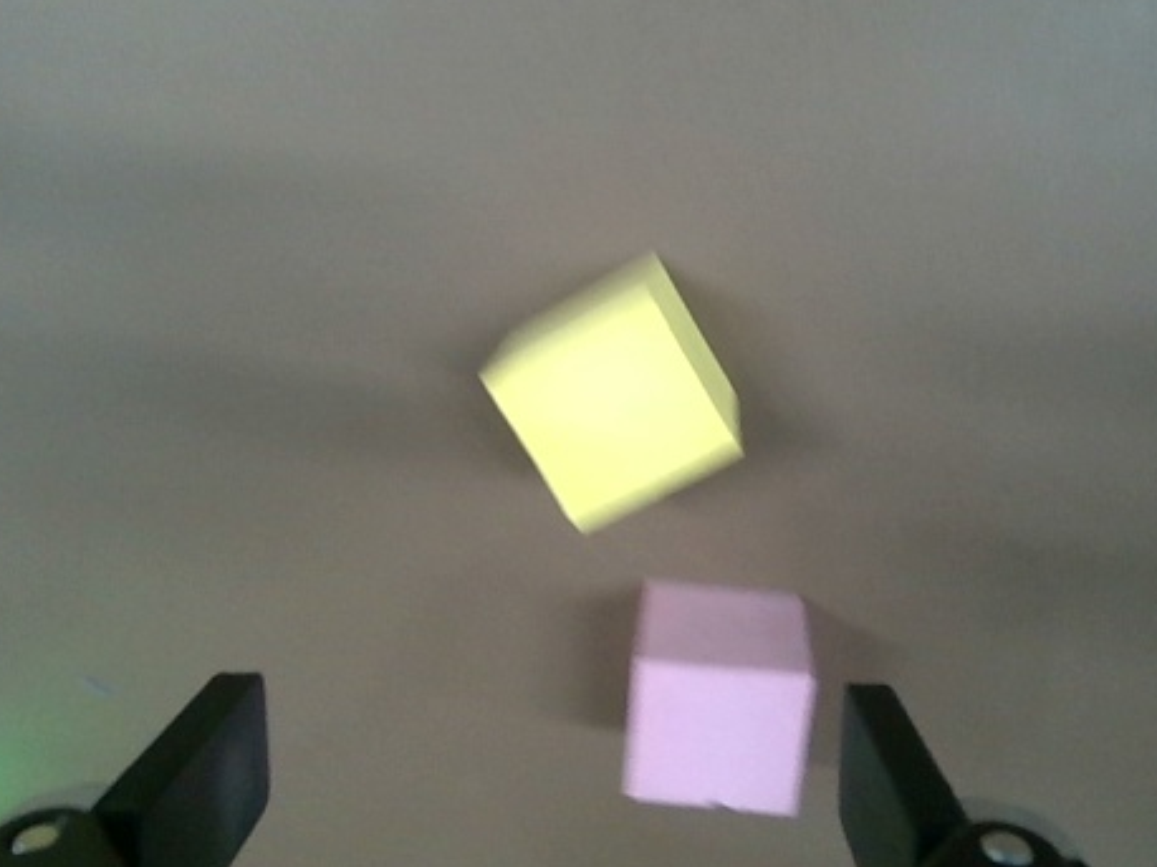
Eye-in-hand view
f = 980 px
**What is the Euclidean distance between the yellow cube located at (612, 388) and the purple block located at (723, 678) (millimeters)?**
114 mm.

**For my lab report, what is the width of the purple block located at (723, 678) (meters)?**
0.064 m.

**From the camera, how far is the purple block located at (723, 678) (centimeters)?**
34.6 cm.

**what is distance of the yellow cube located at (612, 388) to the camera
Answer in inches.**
12.6 in.

